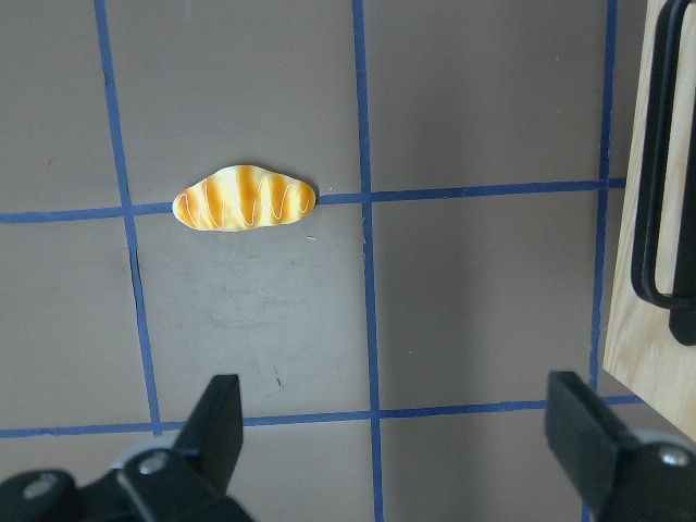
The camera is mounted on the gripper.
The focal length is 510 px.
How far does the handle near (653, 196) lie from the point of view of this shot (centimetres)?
around 28.4 cm
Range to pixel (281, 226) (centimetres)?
around 51.5 cm
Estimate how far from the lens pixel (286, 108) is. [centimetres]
around 49.1 cm
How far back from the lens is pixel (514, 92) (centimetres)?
around 49.2 cm
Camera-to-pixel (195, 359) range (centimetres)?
around 54.3 cm
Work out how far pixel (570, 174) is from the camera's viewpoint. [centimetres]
around 50.9 cm
